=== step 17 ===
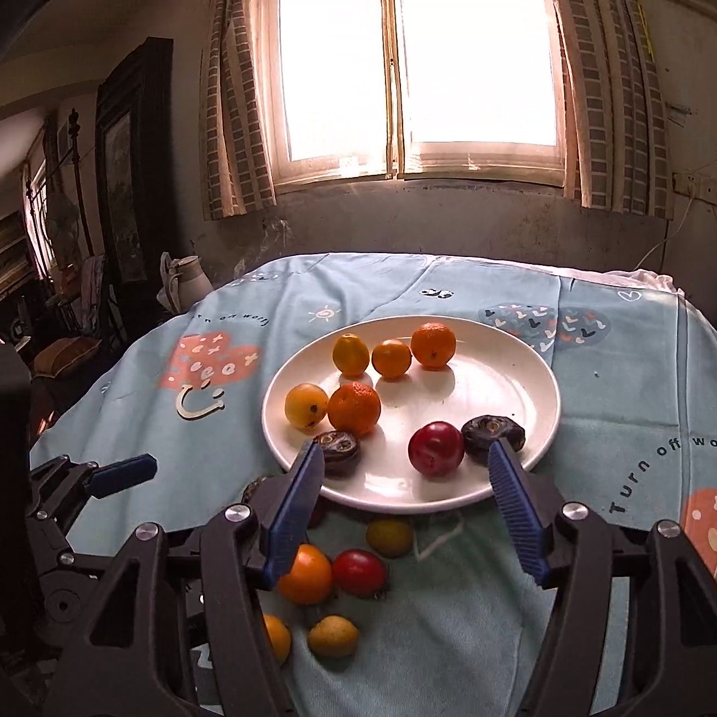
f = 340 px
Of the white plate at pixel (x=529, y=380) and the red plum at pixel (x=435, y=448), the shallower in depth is the red plum.
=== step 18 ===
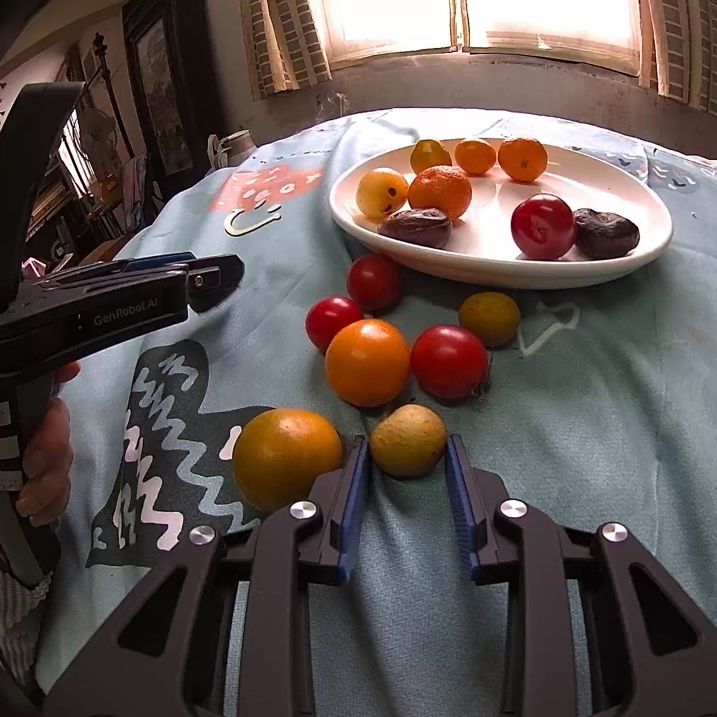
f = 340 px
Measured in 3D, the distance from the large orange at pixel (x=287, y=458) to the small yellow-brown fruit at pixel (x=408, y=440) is 4 centimeters.
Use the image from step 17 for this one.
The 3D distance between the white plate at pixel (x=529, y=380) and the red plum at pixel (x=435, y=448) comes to 13 centimeters.
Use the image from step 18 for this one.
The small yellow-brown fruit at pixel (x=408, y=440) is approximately 3 centimeters in width.
